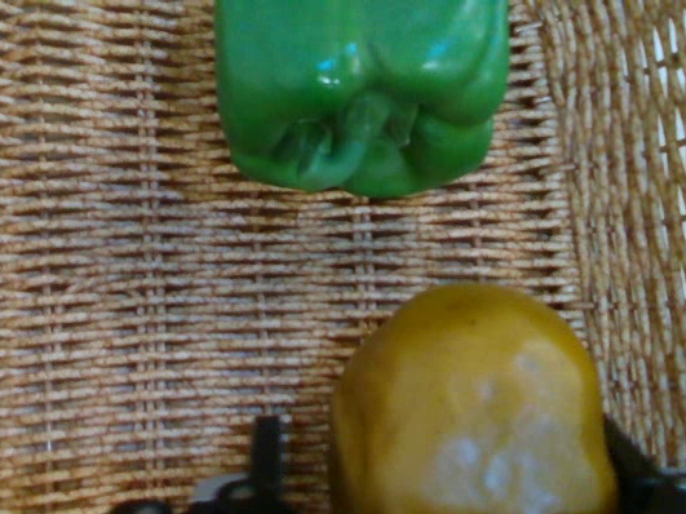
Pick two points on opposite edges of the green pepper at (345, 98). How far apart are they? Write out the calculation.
Actual size ≈ 6.2 cm
Edge pixels: (218, 98), (501, 98)
Size in the image = 501 − 218 = 283 px
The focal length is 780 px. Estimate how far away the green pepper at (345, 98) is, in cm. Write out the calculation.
Depth = focal length × actual size ÷ size in the image = 780 × 6.2 ÷ 283 = 17.1 cm
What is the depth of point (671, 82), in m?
0.22
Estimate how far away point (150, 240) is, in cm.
21.8
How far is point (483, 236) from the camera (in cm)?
22.4
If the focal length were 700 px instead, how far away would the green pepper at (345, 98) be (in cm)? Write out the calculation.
Depth = focal length × actual size ÷ size in the image = 700 × 6.2 ÷ 283 = 15.3 cm
